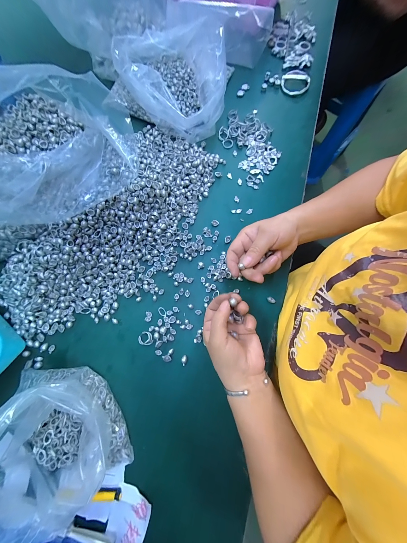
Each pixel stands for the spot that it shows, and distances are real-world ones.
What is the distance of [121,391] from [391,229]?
0.396m

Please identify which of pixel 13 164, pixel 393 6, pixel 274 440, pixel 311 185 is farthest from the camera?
pixel 311 185

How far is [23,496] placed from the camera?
225 mm

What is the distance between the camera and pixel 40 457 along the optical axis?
0.248 meters

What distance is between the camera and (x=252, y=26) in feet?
1.191

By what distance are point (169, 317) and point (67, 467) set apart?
0.759 ft

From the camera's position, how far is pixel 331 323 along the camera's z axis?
0.639 ft

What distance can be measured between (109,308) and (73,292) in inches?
2.67

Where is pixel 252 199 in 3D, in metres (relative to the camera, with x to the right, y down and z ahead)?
(0.092, -0.135, 0.359)

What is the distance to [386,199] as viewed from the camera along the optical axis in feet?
0.828

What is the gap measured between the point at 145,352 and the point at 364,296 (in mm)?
290

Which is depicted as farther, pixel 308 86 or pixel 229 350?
pixel 308 86

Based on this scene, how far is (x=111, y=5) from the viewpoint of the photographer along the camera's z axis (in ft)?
1.299

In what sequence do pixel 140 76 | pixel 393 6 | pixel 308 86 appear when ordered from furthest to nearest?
pixel 393 6, pixel 308 86, pixel 140 76

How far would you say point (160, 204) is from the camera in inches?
13.50

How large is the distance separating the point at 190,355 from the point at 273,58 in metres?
0.636

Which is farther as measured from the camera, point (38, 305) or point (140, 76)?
point (140, 76)

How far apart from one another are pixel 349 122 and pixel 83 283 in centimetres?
118.9

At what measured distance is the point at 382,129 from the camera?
1.177 m

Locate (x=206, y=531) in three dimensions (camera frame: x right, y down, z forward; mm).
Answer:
(5, 357, 262)

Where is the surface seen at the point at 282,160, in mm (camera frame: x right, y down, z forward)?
(154, -216, 372)

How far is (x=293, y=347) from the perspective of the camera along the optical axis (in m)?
0.209

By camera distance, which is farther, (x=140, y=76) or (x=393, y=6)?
(x=393, y=6)
